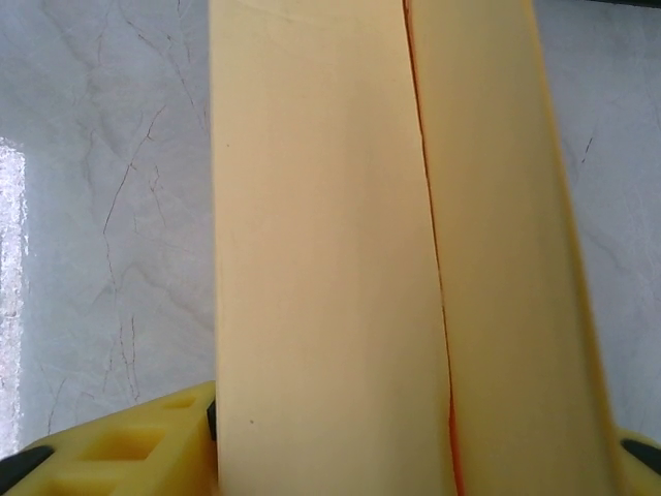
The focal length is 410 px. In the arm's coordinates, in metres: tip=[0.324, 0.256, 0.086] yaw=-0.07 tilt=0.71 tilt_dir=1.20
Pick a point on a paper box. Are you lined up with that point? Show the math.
Paper box: at (341, 258)
Spot straight below the gripper: (332, 402)
Gap right in the picture ≈ -0.004 m
Gap up in the picture ≈ 0.028 m
Picture right, in the arm's axes = (cos(yaw), sin(yaw)) = (cos(-0.07), sin(-0.07)) = (0.998, -0.070)
Picture up, in the arm's axes = (-sin(yaw), cos(yaw)) = (0.070, 0.998)
Move = gap right · picture right + gap up · picture up = -0.004 · (0.998, -0.070) + 0.028 · (0.070, 0.998) = (-0.002, 0.028) m
Target = tip + move = (0.324, 0.256) + (-0.002, 0.028) = (0.322, 0.284) m
Distance to move = √((-0.002)² + 0.028²) = 0.028 m
Lined up (within 0.02 m)? 0.028 ≥ 0.02, so no
